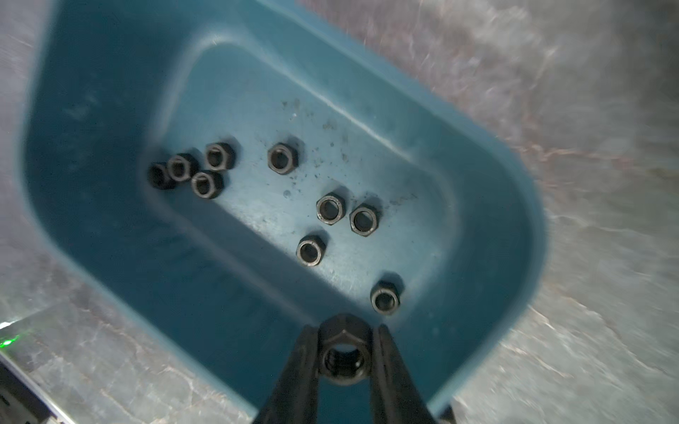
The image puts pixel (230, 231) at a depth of 180 mm.
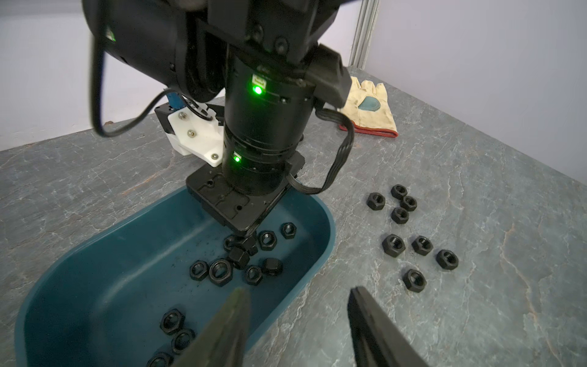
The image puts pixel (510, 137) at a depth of 460 mm.
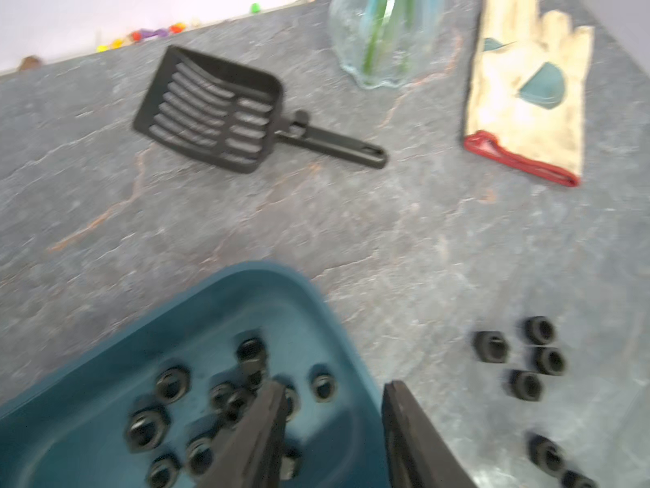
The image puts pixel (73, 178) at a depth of 255 mm.
